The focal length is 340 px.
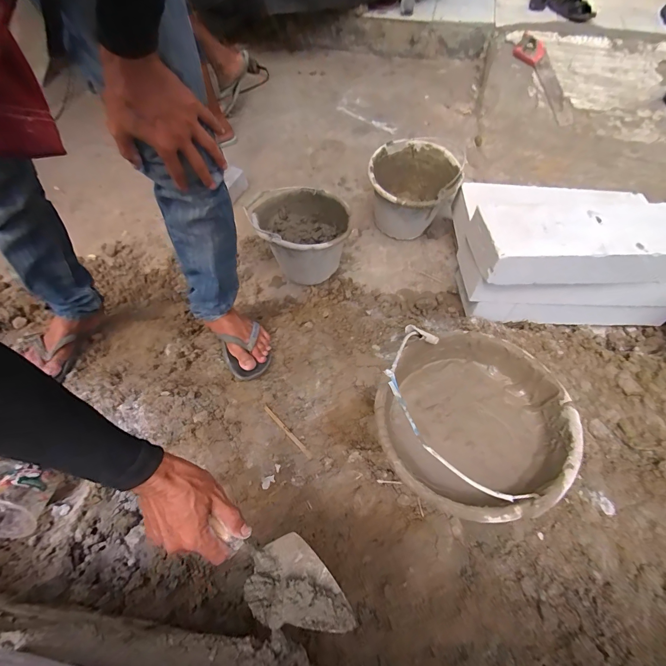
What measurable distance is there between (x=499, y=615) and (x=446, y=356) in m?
0.398

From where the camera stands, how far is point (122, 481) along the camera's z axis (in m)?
0.353

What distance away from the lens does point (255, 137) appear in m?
1.379

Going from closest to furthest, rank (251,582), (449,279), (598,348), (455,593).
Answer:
(251,582), (455,593), (598,348), (449,279)

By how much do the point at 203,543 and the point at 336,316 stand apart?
2.135 ft

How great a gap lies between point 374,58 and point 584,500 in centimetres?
180.2

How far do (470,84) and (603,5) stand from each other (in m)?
0.656

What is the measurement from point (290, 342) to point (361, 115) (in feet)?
3.566

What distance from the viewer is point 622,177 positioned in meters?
1.180

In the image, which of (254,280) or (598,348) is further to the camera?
(254,280)

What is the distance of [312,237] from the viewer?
1.028m

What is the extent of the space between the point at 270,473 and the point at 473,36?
186.5cm

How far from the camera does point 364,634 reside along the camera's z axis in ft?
1.634

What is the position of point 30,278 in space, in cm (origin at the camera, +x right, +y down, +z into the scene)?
(-59.5, -10.8, 67.0)

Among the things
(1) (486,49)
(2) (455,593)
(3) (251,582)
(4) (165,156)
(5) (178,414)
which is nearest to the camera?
(3) (251,582)

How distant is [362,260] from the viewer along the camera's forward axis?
110.1cm

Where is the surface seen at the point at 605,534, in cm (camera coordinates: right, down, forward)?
(46.1, 34.1, 57.7)

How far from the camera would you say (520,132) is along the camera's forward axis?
1299mm

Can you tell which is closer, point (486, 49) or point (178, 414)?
point (178, 414)

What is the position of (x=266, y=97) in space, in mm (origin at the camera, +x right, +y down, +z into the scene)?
(-283, -1002, 1453)

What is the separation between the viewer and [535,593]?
530 mm

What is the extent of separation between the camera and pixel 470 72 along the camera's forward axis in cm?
148.1
